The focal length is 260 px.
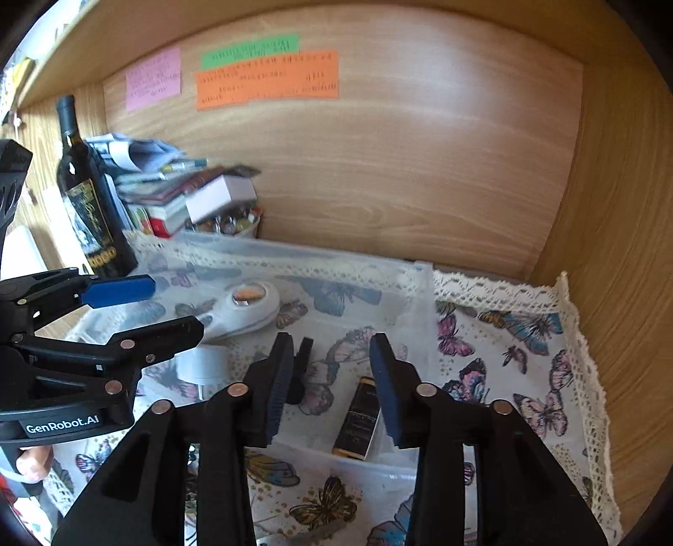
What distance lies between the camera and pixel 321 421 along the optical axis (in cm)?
17.2

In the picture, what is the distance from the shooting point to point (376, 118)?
0.258 m

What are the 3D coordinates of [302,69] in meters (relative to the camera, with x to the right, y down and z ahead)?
(-0.033, -0.248, 0.234)

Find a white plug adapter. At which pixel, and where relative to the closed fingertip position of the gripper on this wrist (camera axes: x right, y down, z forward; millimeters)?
(202, 366), offset (-93, 26, 34)

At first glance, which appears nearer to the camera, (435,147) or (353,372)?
(353,372)

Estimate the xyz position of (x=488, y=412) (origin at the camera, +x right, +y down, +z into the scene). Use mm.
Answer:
(52, 44, 65)

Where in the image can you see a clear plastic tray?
[423, 294]

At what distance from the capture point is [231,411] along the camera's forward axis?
0.066 meters

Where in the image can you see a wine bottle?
(86, 198)

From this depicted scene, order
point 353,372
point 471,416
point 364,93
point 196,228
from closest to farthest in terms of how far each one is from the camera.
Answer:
point 471,416 → point 353,372 → point 364,93 → point 196,228

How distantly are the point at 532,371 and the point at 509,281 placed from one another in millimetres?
120

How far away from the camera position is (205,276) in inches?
11.74

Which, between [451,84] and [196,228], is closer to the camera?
[451,84]

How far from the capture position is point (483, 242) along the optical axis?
0.313 metres

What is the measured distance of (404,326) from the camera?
245 mm

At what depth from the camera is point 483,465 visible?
0.051 m

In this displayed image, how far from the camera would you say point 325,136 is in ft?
0.935

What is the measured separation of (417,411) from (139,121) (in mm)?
535

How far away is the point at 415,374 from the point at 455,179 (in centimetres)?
27.3

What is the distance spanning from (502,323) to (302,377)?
0.730ft
